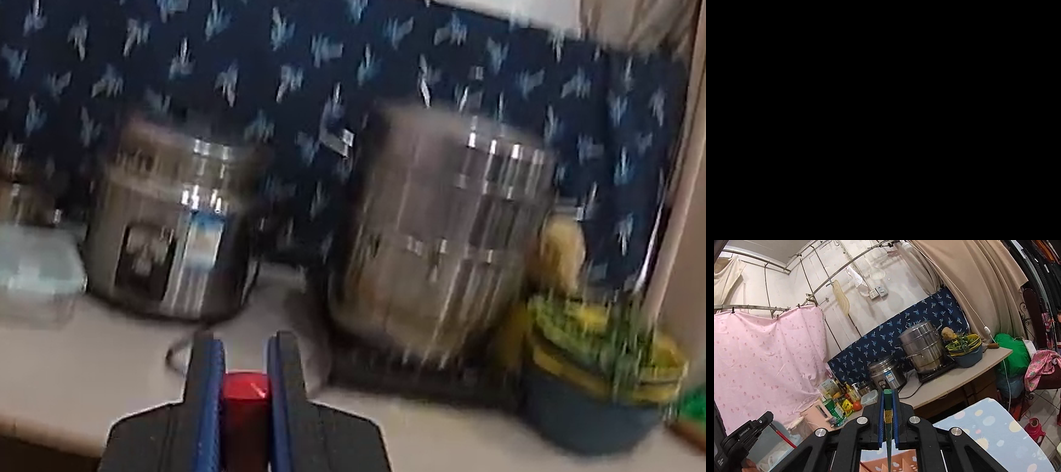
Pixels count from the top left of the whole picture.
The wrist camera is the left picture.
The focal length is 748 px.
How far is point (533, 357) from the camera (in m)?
0.91
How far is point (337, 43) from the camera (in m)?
1.22
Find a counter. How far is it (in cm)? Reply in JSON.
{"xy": [48, 376], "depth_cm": 79.0}
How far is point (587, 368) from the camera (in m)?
0.83
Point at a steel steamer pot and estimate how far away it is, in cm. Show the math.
Pixel: (442, 230)
Opposite edges: (400, 358), (481, 116)
Span in the image = sqrt((481 - 400)^2 + (358 - 116)^2) = 255 px
Actual span: about 33.2 cm
Distance = focal length * actual span / span in the image = 748 * 33.2 / 255 = 97.4 cm
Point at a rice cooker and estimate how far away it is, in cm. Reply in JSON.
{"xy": [176, 230], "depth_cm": 97.1}
